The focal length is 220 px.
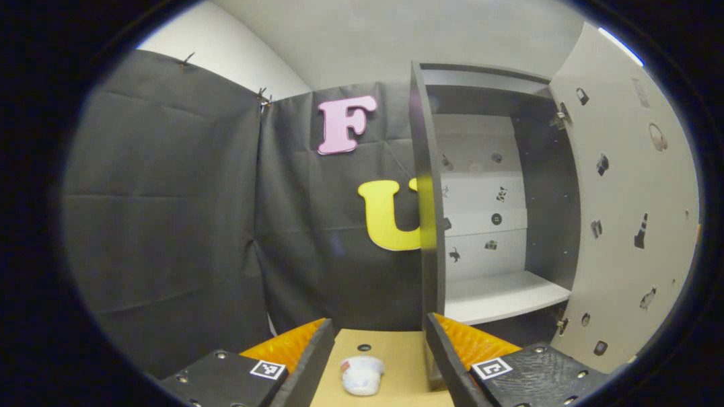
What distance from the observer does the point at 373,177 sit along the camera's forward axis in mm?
870

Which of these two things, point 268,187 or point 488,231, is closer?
point 488,231

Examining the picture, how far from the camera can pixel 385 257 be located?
81.7 centimetres

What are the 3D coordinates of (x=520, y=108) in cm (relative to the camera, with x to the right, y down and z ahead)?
(47.9, -34.5, 46.8)

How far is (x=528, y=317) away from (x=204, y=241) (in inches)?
47.38

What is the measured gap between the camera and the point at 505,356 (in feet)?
0.195

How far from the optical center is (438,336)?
0.335 feet

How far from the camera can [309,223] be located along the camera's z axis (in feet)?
2.923

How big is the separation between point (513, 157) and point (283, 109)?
109.8 centimetres

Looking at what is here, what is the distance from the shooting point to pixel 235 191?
0.833 m

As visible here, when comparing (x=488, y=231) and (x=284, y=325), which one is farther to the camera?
(x=284, y=325)

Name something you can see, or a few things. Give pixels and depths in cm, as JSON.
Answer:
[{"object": "tall dark-grey cabinet", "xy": [482, 188], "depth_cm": 60.9}, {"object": "light wooden table", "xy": [408, 369], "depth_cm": 51.0}]

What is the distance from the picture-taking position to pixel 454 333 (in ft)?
0.334

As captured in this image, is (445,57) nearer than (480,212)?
No

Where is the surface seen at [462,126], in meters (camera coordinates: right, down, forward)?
(0.336, -0.305, 0.632)

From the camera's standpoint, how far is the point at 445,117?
644mm

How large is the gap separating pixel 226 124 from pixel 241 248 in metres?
0.653

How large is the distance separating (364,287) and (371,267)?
0.357ft
